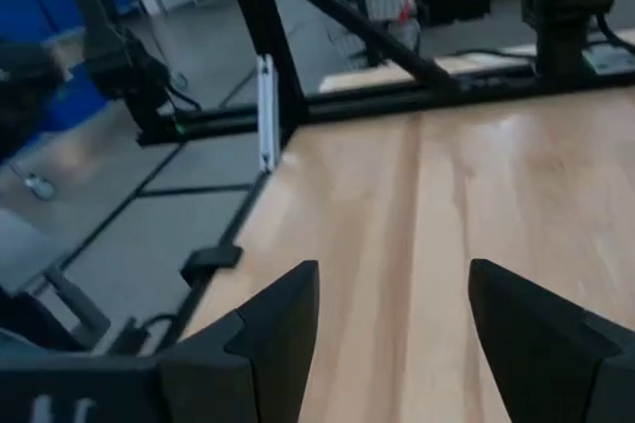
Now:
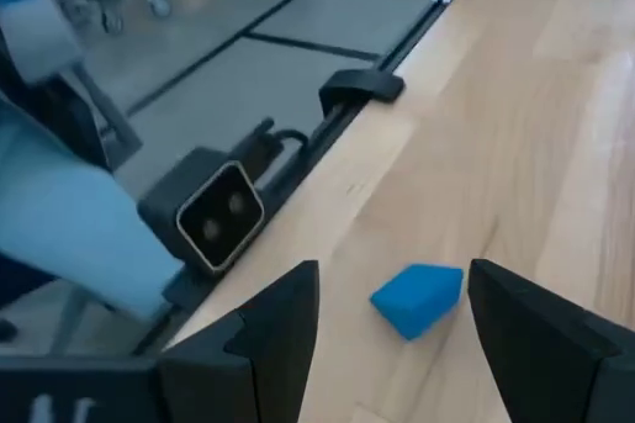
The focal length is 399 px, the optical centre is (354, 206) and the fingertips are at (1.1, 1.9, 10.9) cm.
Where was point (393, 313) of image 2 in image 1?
out of view
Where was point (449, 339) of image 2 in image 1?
out of view
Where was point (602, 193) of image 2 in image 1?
[375, 297]
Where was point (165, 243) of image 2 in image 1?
out of view
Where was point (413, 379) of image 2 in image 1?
out of view
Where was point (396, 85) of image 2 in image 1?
[235, 253]
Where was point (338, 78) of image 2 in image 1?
[192, 260]
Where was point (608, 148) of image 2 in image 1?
[379, 259]
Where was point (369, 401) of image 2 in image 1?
out of view
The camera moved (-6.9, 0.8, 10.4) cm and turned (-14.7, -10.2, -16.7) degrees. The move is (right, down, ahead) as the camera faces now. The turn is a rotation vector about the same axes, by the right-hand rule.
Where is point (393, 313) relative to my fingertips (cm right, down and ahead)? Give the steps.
Match in image 1: out of view, so can't triangulate
Estimated depth ≈ 16.8 cm
Right of the camera = (x − centre x) × depth / focal length = (393 − 354) × 16.8 / 399 = 1.6 cm
Down from the camera = (y − centre y) × depth / focal length = (313 − 206) × 16.8 / 399 = 4.5 cm
From the fingertips = (right, down, depth) − fingertips = (1.6, 4.5, 16.8) − (1.1, 1.9, 10.9) = (0.5, 2.6, 5.9) cm
Would closing now pinch that exact spot? no
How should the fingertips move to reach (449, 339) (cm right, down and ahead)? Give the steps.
Match in image 1: out of view, so can't triangulate
Estimated depth ≈ 17.1 cm
Right of the camera = (x − centre x) × depth / focal length = (449 − 354) × 17.1 / 399 = 4.1 cm
Down from the camera = (y − centre y) × depth / focal length = (339 − 206) × 17.1 / 399 = 5.7 cm
From the fingertips = (right, down, depth) − fingertips = (4.1, 5.7, 17.1) − (1.1, 1.9, 10.9) = (3.0, 3.8, 6.2) cm
Would closing now pinch that exact spot? no
